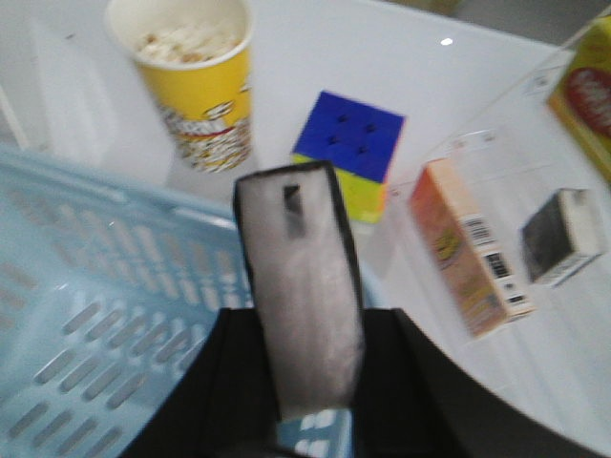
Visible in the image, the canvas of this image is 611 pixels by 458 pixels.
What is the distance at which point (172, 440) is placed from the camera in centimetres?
7.2

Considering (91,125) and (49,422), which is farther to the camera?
(91,125)

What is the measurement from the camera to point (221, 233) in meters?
0.293

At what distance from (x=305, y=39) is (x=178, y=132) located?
26.1cm

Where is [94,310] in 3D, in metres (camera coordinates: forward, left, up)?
(0.437, 0.192, -0.085)

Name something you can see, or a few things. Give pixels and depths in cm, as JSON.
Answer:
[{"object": "small grey-black pack", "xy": [558, 235], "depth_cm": 35.2}, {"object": "tissue", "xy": [296, 239], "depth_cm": 9.4}, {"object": "orange box", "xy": [469, 242], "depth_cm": 40.0}, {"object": "popcorn cup", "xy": [195, 82], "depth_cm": 37.6}, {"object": "coloured cube", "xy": [353, 147], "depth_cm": 43.4}]

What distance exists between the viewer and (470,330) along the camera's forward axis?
1.462 ft

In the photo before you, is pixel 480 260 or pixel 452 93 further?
pixel 452 93

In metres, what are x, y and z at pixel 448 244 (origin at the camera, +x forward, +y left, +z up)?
(0.437, -0.135, -0.025)

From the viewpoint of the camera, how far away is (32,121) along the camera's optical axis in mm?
538

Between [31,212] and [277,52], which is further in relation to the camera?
[277,52]

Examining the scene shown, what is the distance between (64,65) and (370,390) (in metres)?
0.620

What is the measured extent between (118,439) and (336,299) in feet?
1.223

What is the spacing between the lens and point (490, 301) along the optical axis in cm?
39.1

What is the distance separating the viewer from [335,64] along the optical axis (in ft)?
1.986

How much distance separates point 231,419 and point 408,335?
0.134 ft

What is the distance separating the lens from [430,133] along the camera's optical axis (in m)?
0.556

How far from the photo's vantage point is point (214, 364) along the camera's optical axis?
0.306 ft
